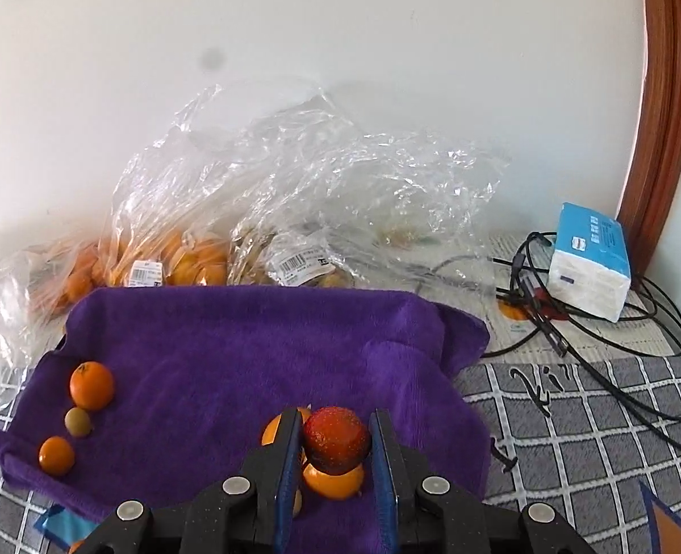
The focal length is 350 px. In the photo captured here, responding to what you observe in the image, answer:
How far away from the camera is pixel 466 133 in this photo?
0.361 meters

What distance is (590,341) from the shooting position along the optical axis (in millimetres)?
262

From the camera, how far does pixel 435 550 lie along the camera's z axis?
5.3 cm

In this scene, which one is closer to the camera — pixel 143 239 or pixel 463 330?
pixel 463 330

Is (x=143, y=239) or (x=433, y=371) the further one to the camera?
(x=143, y=239)

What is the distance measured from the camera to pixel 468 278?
1.063ft

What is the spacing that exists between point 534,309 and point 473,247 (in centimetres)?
9.1

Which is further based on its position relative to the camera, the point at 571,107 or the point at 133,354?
the point at 571,107

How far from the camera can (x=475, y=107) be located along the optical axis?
13.44 inches

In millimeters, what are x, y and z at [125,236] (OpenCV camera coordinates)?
(-254, -57, 358)

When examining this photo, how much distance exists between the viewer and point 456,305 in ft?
0.985

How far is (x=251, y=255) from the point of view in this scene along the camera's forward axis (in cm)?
32.8

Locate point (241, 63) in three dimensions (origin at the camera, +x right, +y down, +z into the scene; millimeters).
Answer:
(-103, -236, 319)

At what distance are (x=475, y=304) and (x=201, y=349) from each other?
24.6cm

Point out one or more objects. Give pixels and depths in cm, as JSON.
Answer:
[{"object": "small red fruit", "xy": [335, 438], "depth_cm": 9.6}, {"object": "tissue pack", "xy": [590, 267], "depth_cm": 26.9}, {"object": "larger orange", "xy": [92, 385], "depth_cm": 21.7}, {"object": "towel", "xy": [226, 341], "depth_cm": 28.5}]

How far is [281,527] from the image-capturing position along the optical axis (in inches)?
2.33

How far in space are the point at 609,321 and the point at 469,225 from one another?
0.596 feet

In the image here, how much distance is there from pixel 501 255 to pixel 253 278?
27.2 centimetres
